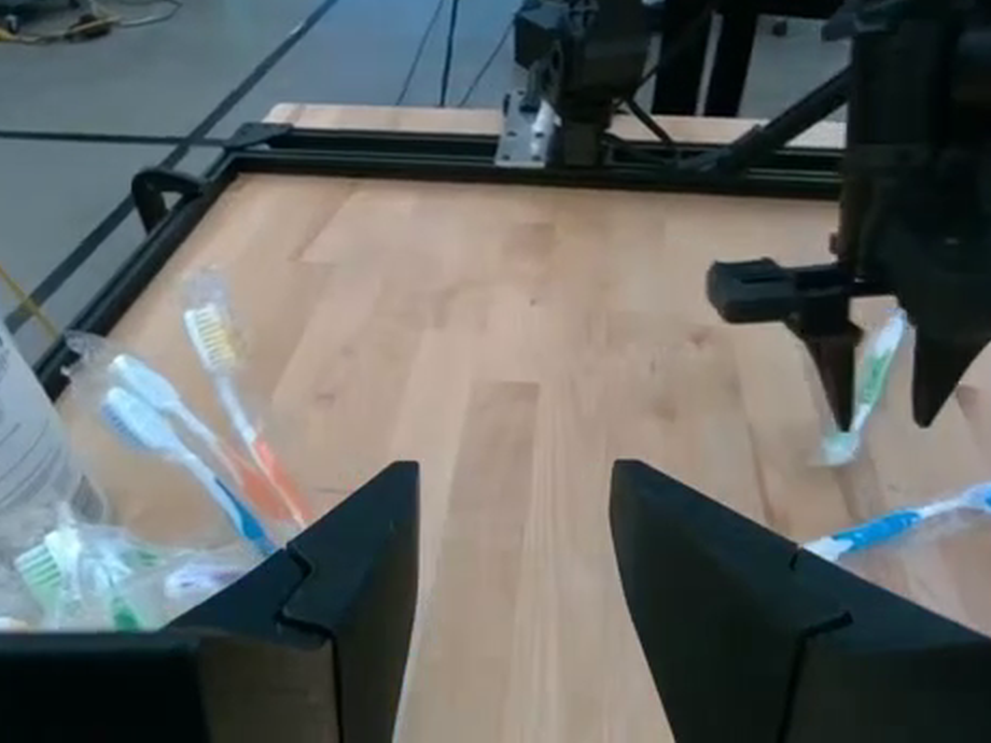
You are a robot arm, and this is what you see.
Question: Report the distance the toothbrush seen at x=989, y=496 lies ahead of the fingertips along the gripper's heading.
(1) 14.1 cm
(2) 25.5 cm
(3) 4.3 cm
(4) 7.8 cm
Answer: (2)

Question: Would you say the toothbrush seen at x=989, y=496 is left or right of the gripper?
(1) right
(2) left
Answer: (1)

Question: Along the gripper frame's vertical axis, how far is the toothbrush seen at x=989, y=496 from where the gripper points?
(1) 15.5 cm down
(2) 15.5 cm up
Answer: (1)

